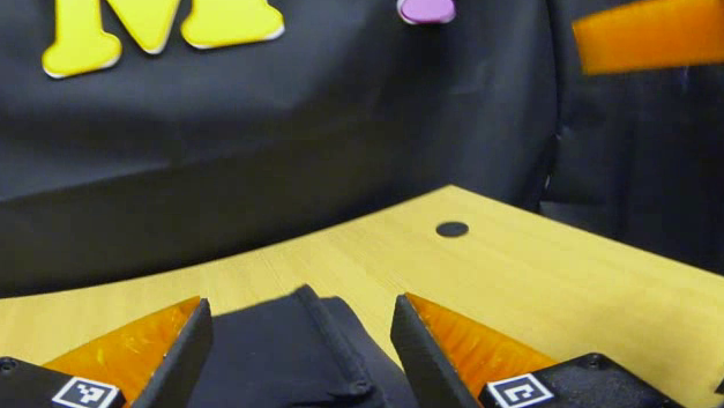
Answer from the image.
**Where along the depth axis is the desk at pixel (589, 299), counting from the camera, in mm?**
Around 378 mm

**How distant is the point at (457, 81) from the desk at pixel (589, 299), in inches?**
Around 18.9 in

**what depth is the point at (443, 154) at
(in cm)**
Around 68.3 cm

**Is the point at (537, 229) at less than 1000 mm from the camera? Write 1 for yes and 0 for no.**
1

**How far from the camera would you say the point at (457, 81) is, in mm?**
Around 638 mm

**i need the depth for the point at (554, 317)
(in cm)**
Around 36.5 cm

